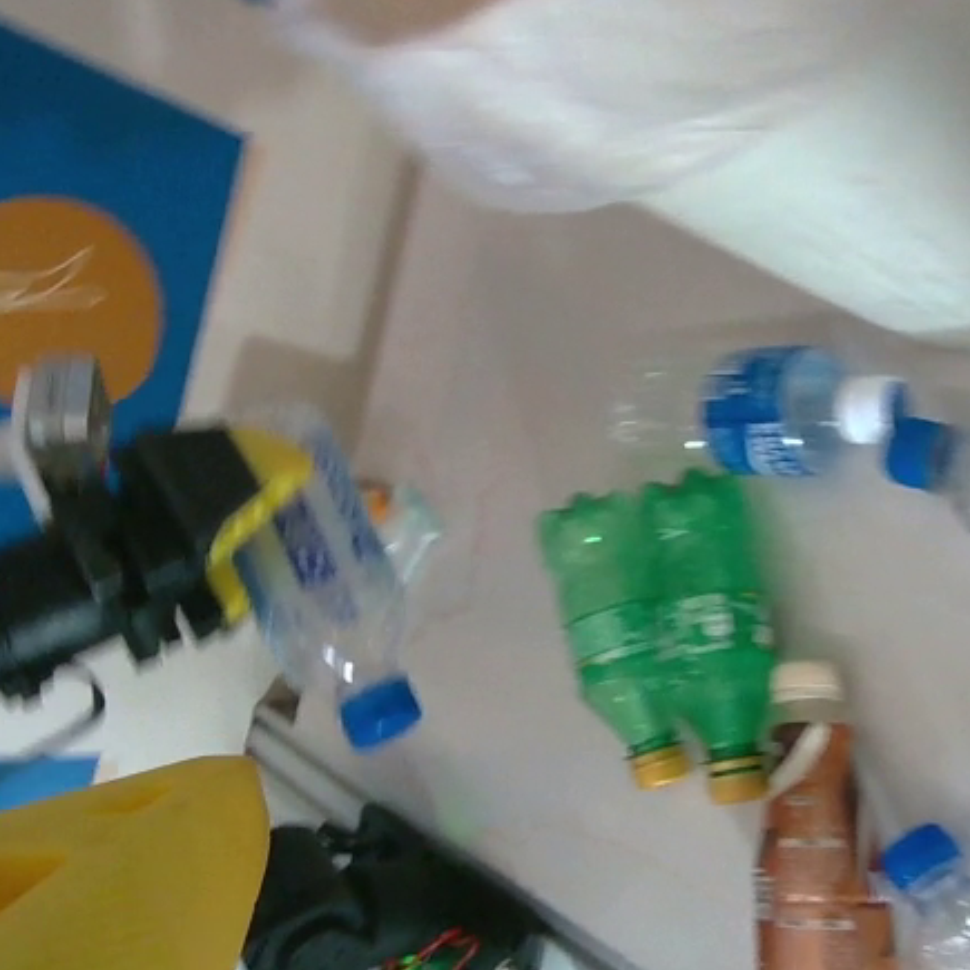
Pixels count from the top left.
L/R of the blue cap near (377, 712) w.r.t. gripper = left
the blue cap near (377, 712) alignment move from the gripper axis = left by 10 cm, down by 17 cm
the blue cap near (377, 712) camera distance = 36 cm
